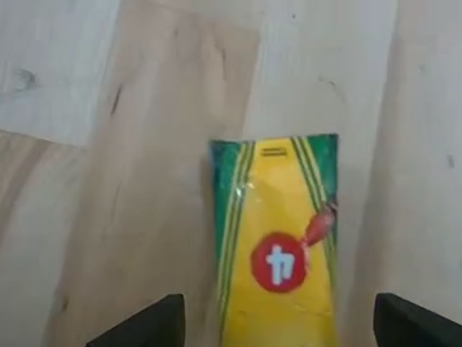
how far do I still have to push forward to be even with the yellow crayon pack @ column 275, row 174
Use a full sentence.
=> The yellow crayon pack @ column 275, row 174 lies ahead of the gripper tips, along the gripper axis, by 1.0 centimetres.
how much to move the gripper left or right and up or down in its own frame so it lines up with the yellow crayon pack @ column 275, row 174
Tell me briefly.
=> Move the gripper 0.3 centimetres left and 3.3 centimetres up.
